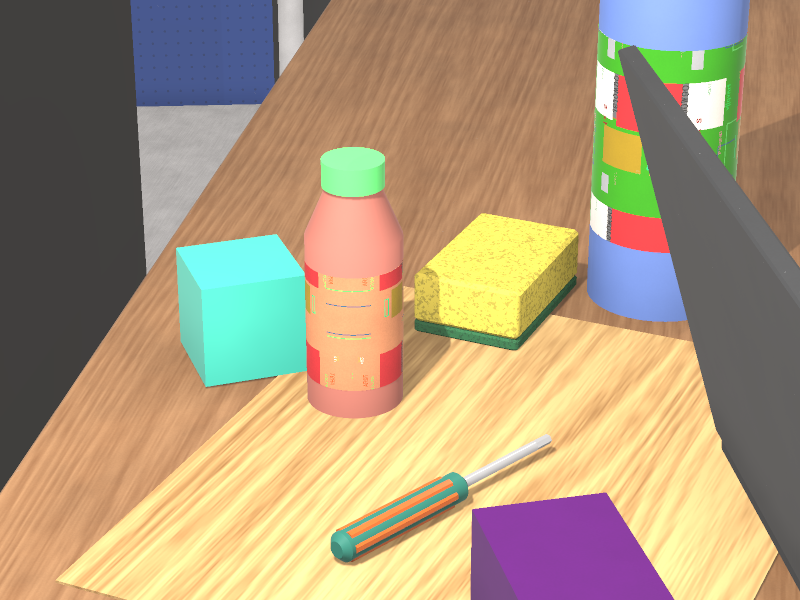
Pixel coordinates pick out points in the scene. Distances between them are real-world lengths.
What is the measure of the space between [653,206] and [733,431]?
0.19 metres

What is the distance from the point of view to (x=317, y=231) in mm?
935

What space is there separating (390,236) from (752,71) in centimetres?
56.9

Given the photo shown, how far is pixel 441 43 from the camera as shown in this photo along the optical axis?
1.48 m

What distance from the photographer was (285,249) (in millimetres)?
1014

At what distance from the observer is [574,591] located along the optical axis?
73.7 centimetres

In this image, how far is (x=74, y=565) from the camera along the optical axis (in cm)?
84.9

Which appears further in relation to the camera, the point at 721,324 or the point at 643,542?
the point at 643,542

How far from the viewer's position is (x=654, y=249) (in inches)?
41.17

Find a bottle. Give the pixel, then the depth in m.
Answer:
(354, 289), 0.935 m

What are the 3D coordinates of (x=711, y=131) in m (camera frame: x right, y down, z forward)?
(0.159, -0.086, 1.021)

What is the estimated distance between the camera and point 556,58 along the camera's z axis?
1.45 m

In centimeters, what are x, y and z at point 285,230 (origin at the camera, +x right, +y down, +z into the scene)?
(-6.7, -4.1, 117.2)

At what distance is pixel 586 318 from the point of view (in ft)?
3.50

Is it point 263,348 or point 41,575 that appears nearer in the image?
point 41,575

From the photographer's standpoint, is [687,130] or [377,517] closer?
[687,130]

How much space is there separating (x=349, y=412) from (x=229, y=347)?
2.83 inches

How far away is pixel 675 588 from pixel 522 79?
640mm

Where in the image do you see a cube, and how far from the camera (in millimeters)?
(242, 309), 983 millimeters
